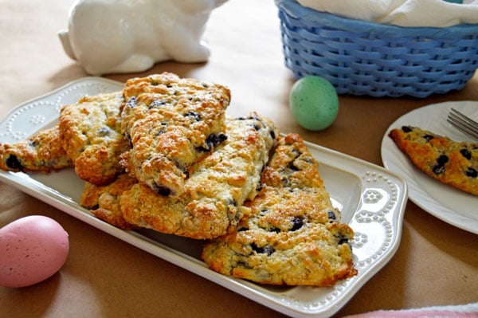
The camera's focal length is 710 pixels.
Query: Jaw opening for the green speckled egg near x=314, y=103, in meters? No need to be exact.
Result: 0.04 meters.
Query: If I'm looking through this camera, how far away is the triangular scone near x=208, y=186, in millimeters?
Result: 515 millimeters.
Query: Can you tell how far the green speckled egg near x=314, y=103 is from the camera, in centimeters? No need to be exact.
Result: 64 centimeters.
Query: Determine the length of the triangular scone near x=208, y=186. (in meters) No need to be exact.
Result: 0.11 meters.
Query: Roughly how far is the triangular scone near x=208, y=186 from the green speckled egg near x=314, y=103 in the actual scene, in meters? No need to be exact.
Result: 0.17 meters.
